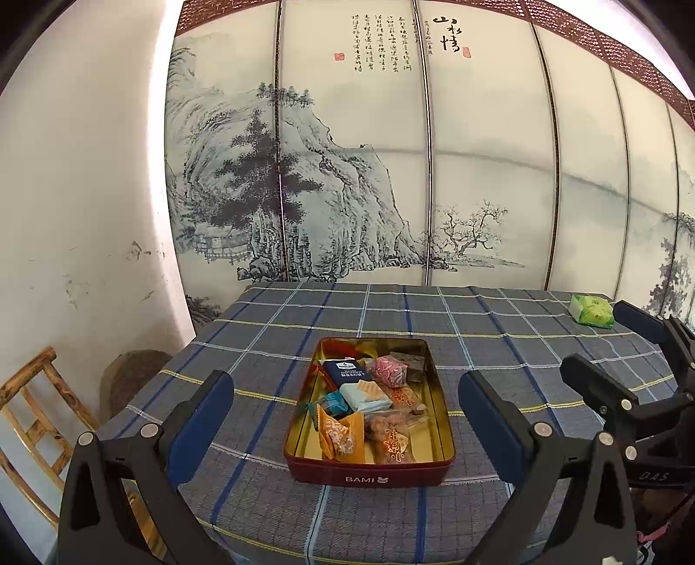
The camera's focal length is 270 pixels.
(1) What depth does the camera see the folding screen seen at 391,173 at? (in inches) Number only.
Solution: 31.2
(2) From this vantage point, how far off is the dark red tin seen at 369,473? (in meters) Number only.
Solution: 0.219
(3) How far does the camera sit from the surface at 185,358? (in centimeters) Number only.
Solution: 45.4
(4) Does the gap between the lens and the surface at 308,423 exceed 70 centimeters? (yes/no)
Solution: No.
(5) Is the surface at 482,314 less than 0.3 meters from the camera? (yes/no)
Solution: No.
